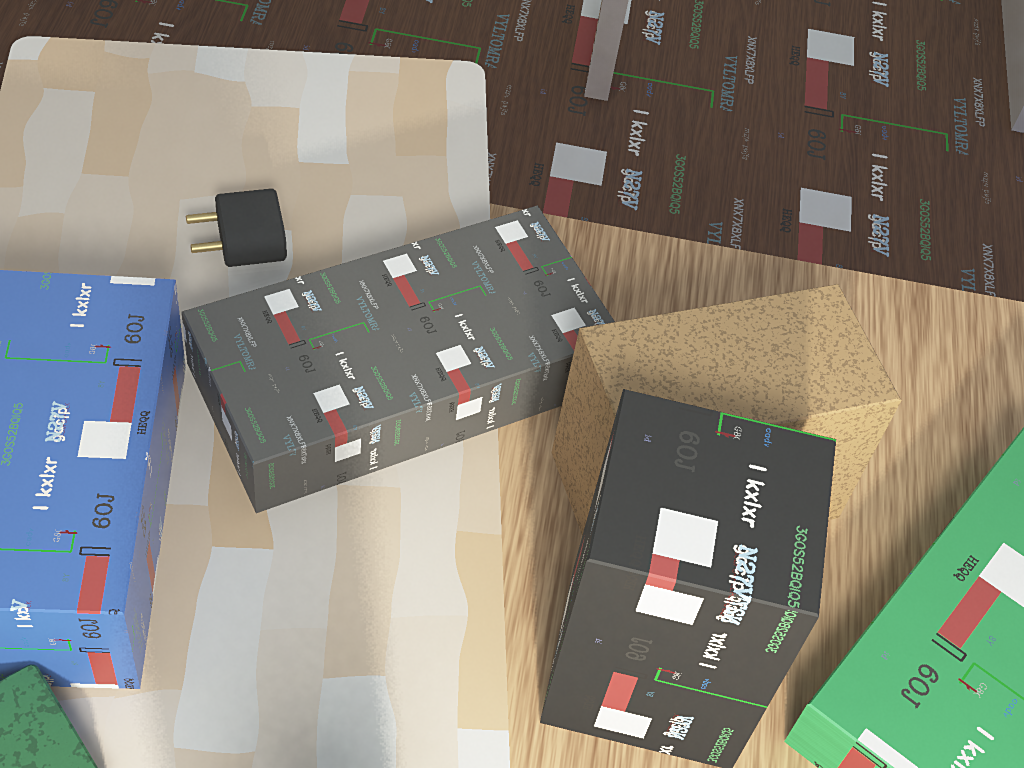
How far is the box @ column 691, row 579 from me, looking through this camera? -> 491 millimeters
Camera distance of the surface at column 947, row 609? -> 604 millimeters
Check which of the surface at column 133, row 369 and the plug @ column 245, row 228 is farther from the camera. -> the plug @ column 245, row 228
Depth reading at the surface at column 52, row 443? -> 574 millimeters
How far is the surface at column 26, row 264 from me, looking through this camera? -> 706 millimeters
Depth of the surface at column 330, row 375 from the viewer? -> 637 millimeters
distance camera the surface at column 138, row 455 -> 575 millimeters
Distance, the box @ column 691, row 579 to the surface at column 947, row 609? -> 165 millimeters
